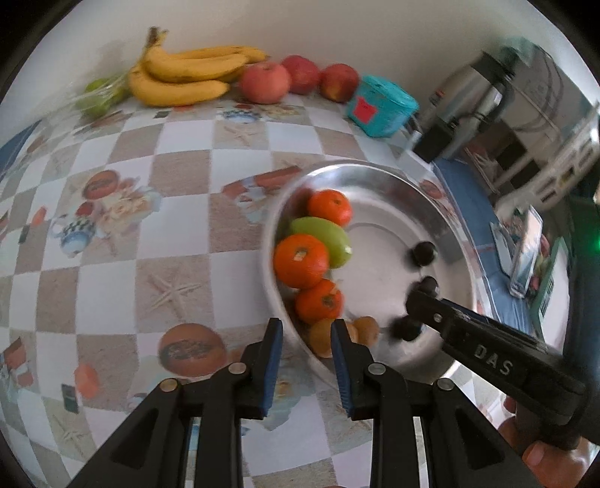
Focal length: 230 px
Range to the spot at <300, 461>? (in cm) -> Maybe 13.3 centimetres.
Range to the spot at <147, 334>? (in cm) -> Maybe 14.0 centimetres.
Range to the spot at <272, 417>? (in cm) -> Maybe 14.4 centimetres.
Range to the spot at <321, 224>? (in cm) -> Maybe 18.0 centimetres.
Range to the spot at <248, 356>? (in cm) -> Maybe 8.5 centimetres.
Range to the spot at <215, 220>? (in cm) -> Maybe 19.2 centimetres.
